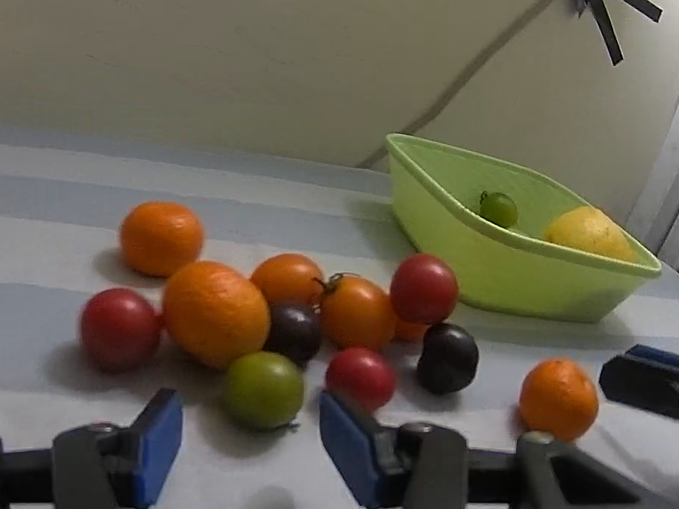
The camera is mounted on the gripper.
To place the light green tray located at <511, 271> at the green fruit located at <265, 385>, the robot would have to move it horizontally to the left in the image.
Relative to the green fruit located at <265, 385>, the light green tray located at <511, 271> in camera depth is farther.
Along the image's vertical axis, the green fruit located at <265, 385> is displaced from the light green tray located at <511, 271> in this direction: down.
